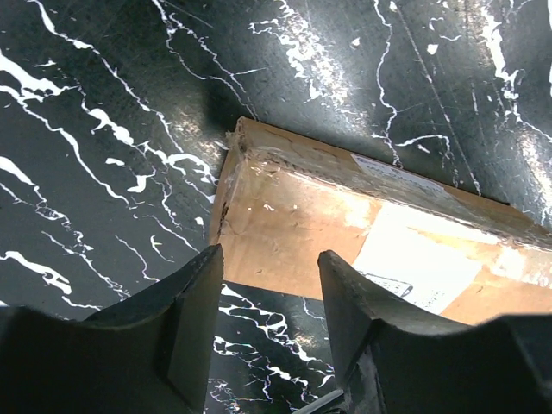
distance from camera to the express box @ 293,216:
16 centimeters.
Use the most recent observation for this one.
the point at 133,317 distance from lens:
7 centimeters.
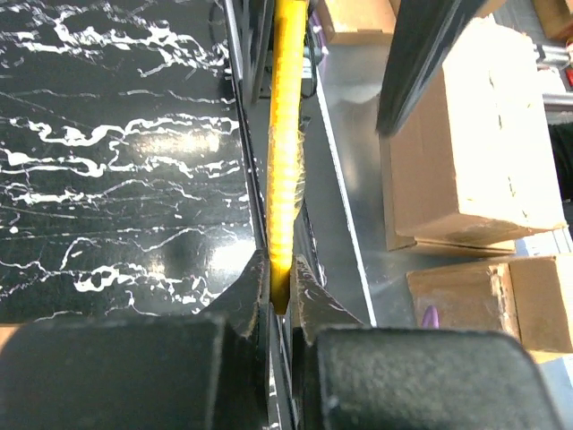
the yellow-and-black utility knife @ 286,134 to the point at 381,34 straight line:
56 centimeters.
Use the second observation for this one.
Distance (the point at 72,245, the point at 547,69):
96 centimeters.
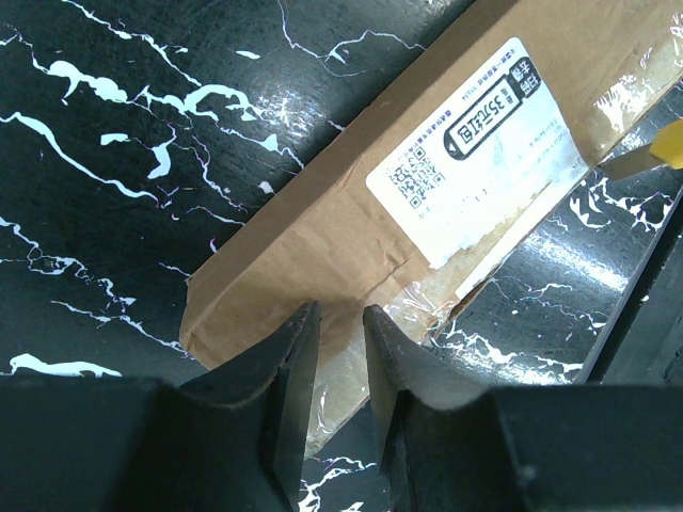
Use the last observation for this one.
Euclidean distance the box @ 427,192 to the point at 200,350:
10 centimeters.
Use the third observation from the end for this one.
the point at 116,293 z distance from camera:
27 centimeters.
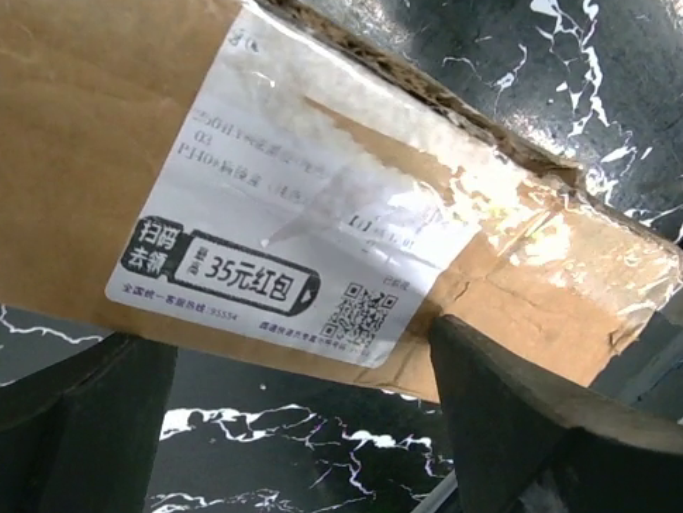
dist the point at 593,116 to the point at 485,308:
12 centimeters.
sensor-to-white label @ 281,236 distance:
11 centimeters.
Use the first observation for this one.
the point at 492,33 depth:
20 centimeters.
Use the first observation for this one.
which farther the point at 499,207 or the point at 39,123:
The point at 499,207.
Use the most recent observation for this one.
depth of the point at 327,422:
26 centimeters.
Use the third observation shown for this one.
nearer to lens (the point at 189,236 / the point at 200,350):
The point at 200,350.
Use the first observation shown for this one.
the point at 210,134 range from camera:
21 centimeters.
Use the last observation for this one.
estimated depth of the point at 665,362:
34 centimeters.
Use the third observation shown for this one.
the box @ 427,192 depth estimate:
15 centimeters.
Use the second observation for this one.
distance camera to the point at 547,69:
76 centimeters.
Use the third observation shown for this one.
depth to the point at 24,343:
19 centimeters.
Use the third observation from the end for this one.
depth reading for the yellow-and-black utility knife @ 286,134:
11 centimeters.
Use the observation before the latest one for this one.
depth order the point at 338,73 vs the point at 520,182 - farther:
The point at 338,73.
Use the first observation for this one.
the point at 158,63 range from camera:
19 centimeters.
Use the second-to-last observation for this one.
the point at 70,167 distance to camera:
18 centimeters.
